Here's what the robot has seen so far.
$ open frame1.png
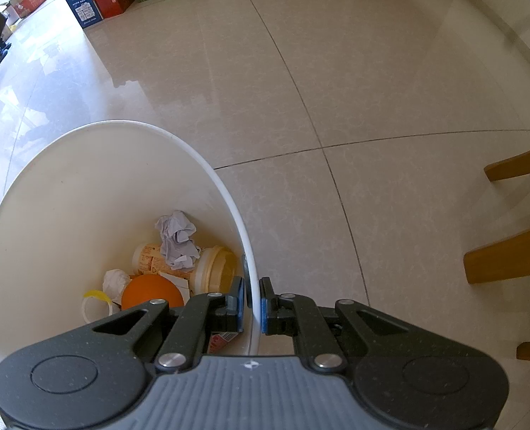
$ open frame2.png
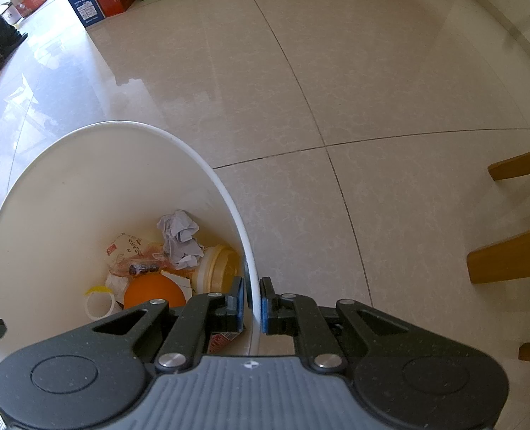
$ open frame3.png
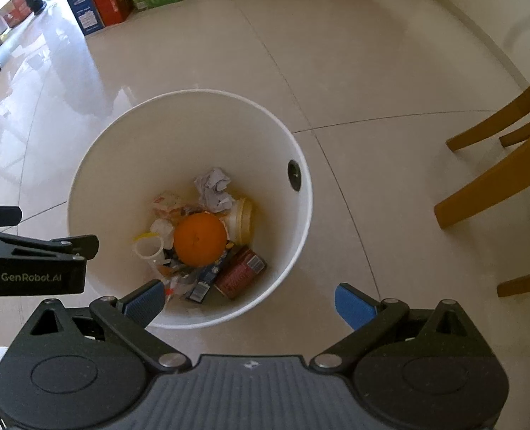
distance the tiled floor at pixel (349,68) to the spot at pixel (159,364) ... 30.0 in
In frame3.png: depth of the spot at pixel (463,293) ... 16.7 in
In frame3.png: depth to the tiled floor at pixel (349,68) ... 24.4 in
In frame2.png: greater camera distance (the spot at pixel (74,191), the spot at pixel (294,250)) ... the spot at pixel (294,250)
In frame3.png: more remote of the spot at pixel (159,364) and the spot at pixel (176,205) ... the spot at pixel (176,205)
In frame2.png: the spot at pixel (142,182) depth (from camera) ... 7.9 in
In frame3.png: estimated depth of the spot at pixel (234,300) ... 14.5 in
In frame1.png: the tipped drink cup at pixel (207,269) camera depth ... 10.6 in
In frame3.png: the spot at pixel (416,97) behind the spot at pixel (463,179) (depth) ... 3.1 in
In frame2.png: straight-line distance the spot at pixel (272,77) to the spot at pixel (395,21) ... 19.0 in
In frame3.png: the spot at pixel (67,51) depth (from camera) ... 26.4 in
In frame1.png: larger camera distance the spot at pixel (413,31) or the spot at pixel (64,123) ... the spot at pixel (413,31)
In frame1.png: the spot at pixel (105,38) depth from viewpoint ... 23.1 in
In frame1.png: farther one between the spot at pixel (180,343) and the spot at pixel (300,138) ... the spot at pixel (300,138)
